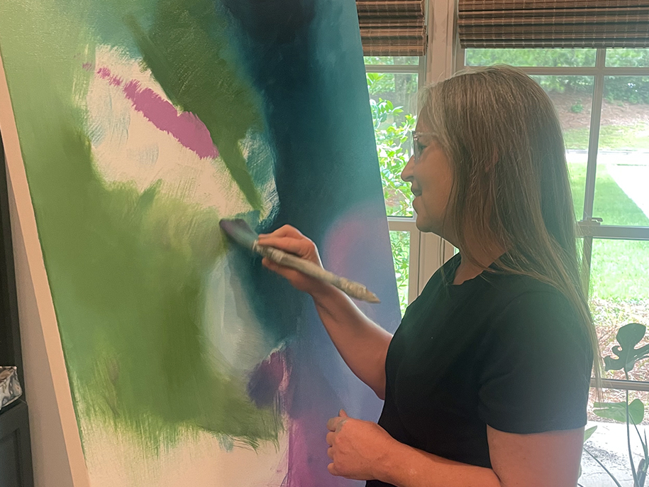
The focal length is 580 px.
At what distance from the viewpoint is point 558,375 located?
0.68 m

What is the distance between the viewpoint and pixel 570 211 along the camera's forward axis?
31.1 inches

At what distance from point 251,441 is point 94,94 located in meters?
0.56

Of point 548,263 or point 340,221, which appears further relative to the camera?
point 340,221

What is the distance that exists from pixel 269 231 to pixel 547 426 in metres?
0.51

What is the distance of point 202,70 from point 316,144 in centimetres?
32

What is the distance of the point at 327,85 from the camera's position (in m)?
1.13

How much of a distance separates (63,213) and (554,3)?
1458 mm

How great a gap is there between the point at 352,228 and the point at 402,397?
1.48ft

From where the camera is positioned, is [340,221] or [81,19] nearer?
[81,19]

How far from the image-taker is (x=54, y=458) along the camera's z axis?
1.78 meters

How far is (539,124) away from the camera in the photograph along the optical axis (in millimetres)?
755

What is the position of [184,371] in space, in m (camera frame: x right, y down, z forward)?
(-0.19, 0.17, 0.80)

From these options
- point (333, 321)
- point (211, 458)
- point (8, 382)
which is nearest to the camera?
point (211, 458)

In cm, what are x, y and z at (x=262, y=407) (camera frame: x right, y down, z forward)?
(-10, 27, 94)

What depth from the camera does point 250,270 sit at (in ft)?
2.97

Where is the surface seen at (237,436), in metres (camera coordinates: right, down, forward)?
(-0.13, 0.29, 0.89)

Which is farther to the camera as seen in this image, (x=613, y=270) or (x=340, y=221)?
(x=613, y=270)

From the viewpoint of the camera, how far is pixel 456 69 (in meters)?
1.85

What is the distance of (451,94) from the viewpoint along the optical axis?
0.78 meters

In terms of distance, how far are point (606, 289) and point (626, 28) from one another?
812 mm

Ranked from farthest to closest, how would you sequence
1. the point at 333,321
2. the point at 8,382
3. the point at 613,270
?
the point at 613,270
the point at 8,382
the point at 333,321

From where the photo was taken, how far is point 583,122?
185 cm
